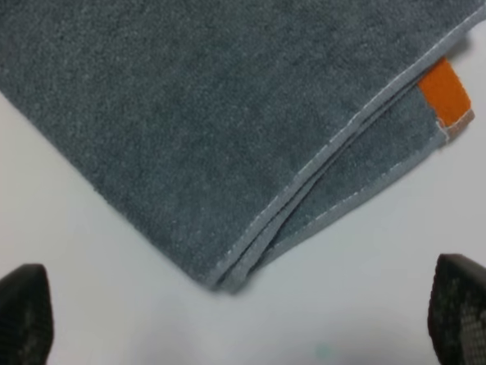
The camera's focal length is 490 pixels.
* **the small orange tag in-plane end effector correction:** Right by 10 cm, up by 2 cm.
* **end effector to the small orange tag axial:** 13 cm.
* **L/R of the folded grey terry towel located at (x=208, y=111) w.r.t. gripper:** Left.
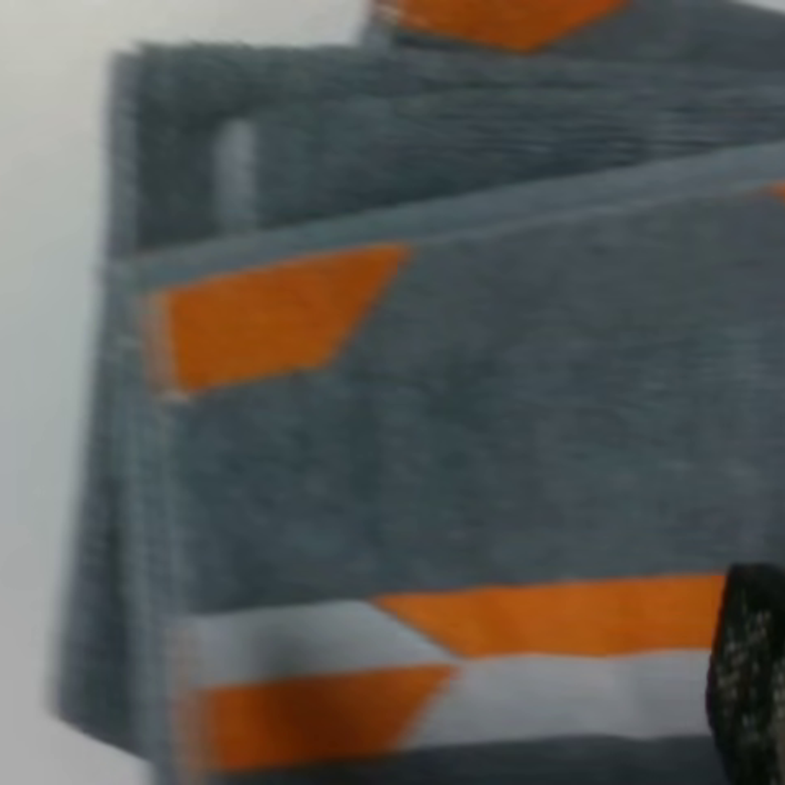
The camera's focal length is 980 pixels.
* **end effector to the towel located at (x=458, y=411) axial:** 9 cm.
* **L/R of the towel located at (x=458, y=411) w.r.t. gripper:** Right.
